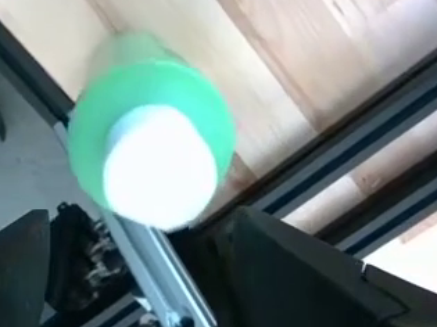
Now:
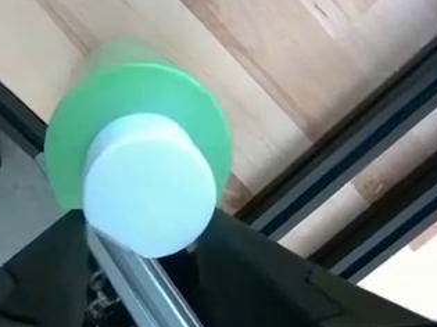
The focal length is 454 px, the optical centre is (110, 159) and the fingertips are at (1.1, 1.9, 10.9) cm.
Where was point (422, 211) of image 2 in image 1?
[414, 207]
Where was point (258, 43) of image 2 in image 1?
[276, 35]
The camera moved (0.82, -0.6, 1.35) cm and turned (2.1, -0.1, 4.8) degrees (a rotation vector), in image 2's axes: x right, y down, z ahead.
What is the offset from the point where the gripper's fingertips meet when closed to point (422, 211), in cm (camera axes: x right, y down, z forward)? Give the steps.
In image 1: (414, 207)
Lens distortion: small
Corrected for the turn = (414, 207) rotated by (-2.1, 0.1, -4.8) degrees = (420, 198)
Shift in y = 198 − 211 = -13 px
Pixels from centre = 198 − 159 = 39 px
Depth = (focal length × move down − pixels from centre × move ahead) ÷ shift = (454 × (-0.6) − 39 × 1.35) ÷ (-13) = (-272.4 − 52.65) ÷ (-13) = -325.05 ÷ (-13) = 25.0 cm
Right of the camera ≈ 17.4 cm
Down from the camera ≈ 2.9 cm
Offset = (right, down, depth) − fingertips = (17.4, 2.9, 25.0) − (1.1, 1.9, 10.9) = (16.3, 1.0, 14.1) cm
Between the fingers? no
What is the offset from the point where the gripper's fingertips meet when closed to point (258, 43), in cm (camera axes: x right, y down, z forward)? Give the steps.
In image 1: (276, 35)
Lens distortion: small
Corrected for the turn = (276, 35) rotated by (-2.1, 0.1, -4.8) degrees = (265, 39)
Shift in x = 265 − 258 = 7 px, too small to triangulate
Estimated depth ≈ 24.0 cm
Right of the camera = (x − centre x) × depth ÷ focal length = (258 − 110) × 24.0 ÷ 454 = 7.8 cm
Down from the camera = (y − centre y) × depth ÷ focal length = (43 − 159) × 24.0 ÷ 454 = -6.1 cm
Offset = (right, down, depth) − fingertips = (7.8, -6.1, 24.0) − (1.1, 1.9, 10.9) = (6.7, -8.0, 13.1) cm
Between the fingers? no
